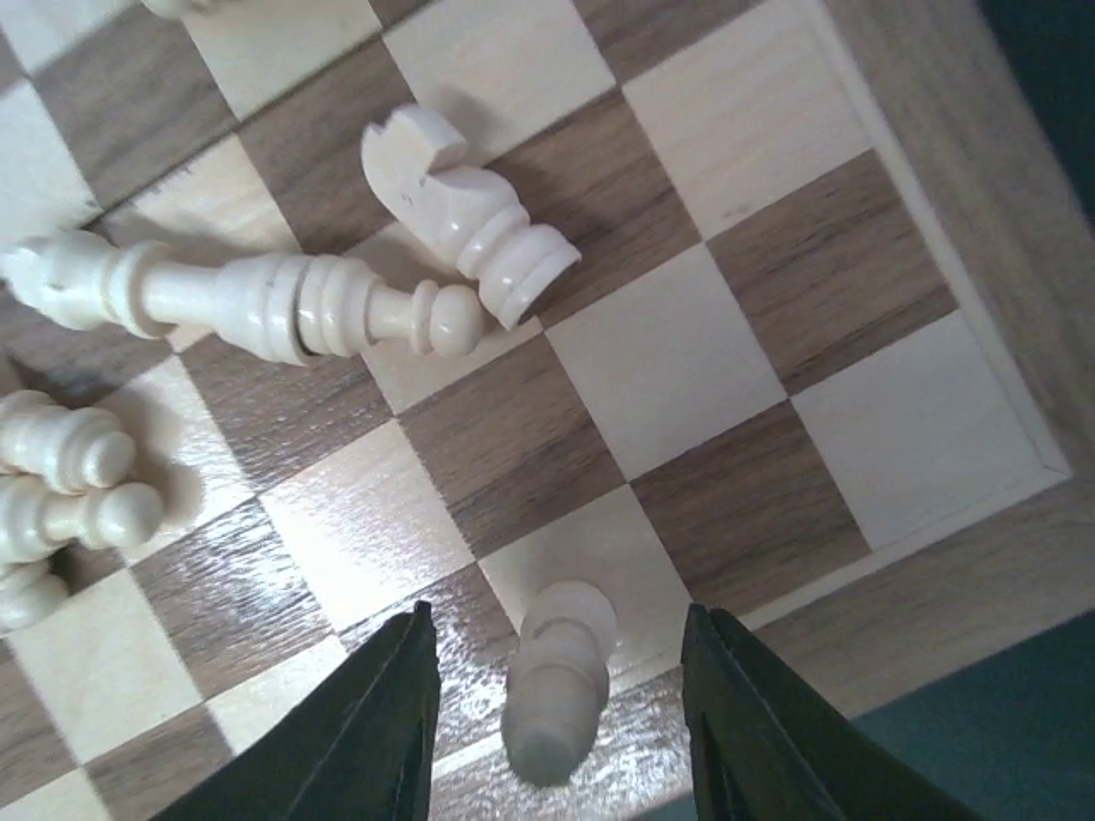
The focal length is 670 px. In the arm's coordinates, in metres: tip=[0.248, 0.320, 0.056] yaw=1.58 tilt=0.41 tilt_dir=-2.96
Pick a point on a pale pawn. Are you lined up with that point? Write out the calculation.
Pale pawn: pixel (291, 308)
Spot straight below the gripper: (560, 645)
Offset right in the image ≈ -0.043 m
Offset up in the image ≈ 0.049 m
Image right, in the arm's axes = (cos(yaw), sin(yaw)) = (cos(1.58), sin(1.58)) = (-0.009, 1.000)
Image up, in the arm's axes = (-sin(yaw), cos(yaw)) = (-1.000, -0.009)
Move = offset right × image right + offset up × image up = -0.043 × (-0.009, 1.000) + 0.049 × (-1.000, -0.009) = (-0.049, -0.043) m
New position = tip + move = (0.248, 0.320) + (-0.049, -0.043) = (0.199, 0.277) m
Length of the move = √((-0.049)² + (-0.043)²) = 0.065 m
Lined up (within 0.02 m)? 0.065 ≥ 0.02, so no
